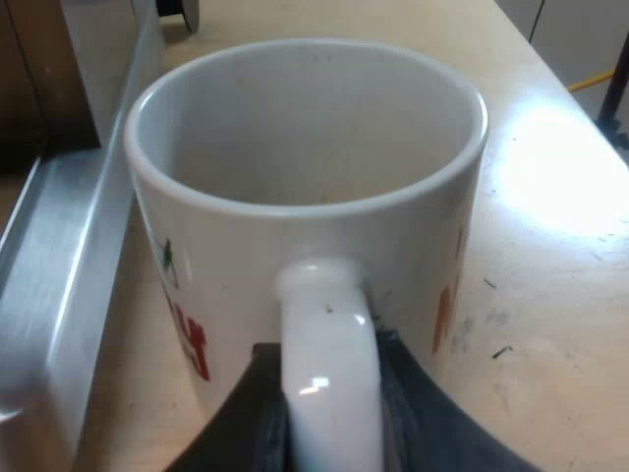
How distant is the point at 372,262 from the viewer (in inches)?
4.80

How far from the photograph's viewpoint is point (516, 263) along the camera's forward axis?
27.8 cm

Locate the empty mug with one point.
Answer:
(314, 198)

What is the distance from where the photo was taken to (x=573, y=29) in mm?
1096

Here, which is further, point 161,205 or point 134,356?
point 134,356

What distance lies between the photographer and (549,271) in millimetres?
274

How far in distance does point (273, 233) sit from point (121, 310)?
163 millimetres

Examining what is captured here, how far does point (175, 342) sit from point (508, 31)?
14.66 inches

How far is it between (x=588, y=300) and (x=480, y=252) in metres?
0.051

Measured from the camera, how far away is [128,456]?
20.5cm

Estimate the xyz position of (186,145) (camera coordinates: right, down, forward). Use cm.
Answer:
(-3.6, -2.7, 15.7)

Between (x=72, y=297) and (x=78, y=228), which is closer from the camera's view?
(x=72, y=297)

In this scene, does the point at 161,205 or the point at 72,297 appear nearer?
the point at 161,205

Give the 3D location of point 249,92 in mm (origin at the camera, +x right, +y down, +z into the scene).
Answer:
(-20, -42, 166)

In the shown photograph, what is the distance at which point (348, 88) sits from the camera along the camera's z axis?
0.549ft

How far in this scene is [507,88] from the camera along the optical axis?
40.6 centimetres

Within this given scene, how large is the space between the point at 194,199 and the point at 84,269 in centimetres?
10.7

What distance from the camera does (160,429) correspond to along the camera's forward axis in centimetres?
21.2
